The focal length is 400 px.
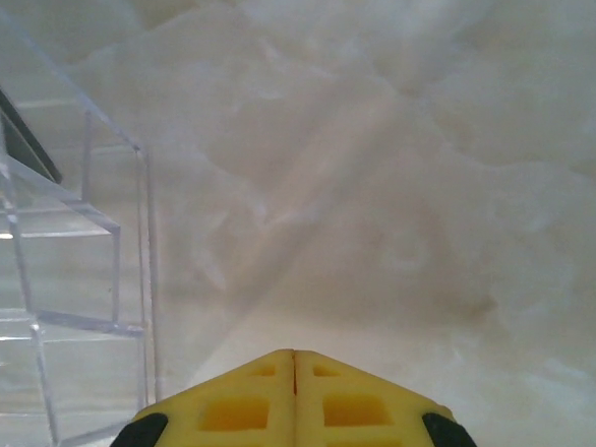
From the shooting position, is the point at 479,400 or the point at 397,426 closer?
the point at 397,426

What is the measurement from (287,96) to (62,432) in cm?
14.0

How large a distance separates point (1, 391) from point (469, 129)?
0.602ft

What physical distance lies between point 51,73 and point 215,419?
131 mm

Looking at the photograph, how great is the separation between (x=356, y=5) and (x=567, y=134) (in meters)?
0.077

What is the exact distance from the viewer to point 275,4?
0.130 meters

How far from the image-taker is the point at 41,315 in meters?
0.138

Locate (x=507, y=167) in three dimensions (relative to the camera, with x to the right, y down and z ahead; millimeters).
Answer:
(65, -18, 125)

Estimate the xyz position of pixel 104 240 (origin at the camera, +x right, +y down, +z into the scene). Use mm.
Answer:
(-67, 6, 136)

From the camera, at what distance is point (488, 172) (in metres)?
0.126

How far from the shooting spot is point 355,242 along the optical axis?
0.425ft

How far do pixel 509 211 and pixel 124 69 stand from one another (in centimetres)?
13.5

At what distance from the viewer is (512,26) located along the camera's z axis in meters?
0.125

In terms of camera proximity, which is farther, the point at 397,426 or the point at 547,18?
the point at 547,18

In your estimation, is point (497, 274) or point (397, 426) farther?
point (497, 274)

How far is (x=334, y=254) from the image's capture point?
130mm

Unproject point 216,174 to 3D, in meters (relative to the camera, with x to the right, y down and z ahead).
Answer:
(-0.027, -0.016, 0.133)

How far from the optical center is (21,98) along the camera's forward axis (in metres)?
0.137

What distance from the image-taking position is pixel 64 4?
136 millimetres

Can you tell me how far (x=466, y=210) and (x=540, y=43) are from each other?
0.057m

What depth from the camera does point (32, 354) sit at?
138 millimetres
